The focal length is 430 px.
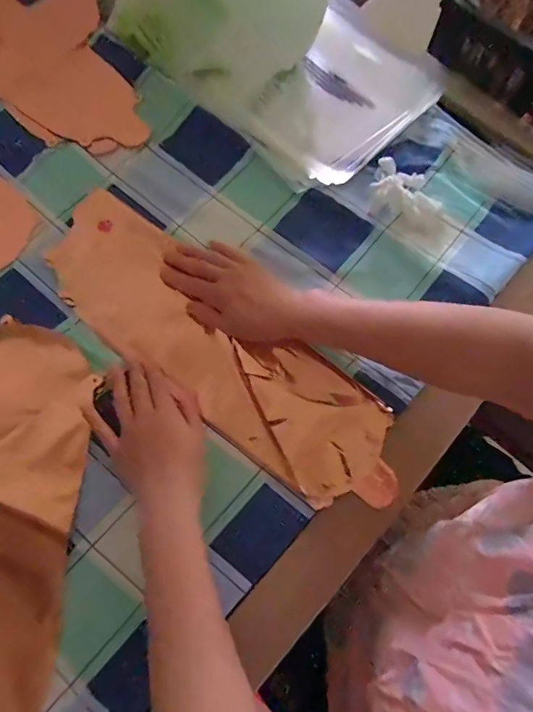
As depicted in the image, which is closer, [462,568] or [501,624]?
[501,624]

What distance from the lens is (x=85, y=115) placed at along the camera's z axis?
524 millimetres

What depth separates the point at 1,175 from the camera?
1.619 feet

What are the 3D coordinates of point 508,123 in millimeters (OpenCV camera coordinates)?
(305, -293, 538)

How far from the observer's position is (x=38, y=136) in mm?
508

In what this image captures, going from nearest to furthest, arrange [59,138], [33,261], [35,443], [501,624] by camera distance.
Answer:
[501,624] < [35,443] < [33,261] < [59,138]

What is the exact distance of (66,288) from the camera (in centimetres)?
45.2

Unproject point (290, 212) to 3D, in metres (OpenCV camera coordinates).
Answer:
(0.027, -0.165, 0.489)

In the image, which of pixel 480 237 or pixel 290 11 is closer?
pixel 480 237

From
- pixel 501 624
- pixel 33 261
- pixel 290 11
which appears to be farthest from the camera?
pixel 290 11

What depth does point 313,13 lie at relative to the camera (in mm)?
559

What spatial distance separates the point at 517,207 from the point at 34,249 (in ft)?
1.809

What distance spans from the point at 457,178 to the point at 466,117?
104 millimetres

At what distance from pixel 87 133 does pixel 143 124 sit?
0.068 m

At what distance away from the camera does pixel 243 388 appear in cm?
43.1

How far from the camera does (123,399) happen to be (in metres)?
0.398

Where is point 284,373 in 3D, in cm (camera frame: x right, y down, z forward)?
(1.8, 1.7, 43.7)

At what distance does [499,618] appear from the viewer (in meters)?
0.286

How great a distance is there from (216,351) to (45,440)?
0.182 metres

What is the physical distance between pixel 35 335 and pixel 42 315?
0.023m

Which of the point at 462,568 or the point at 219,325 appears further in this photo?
the point at 219,325

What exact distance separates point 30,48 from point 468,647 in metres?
0.788

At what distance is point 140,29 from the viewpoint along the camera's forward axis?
504 mm
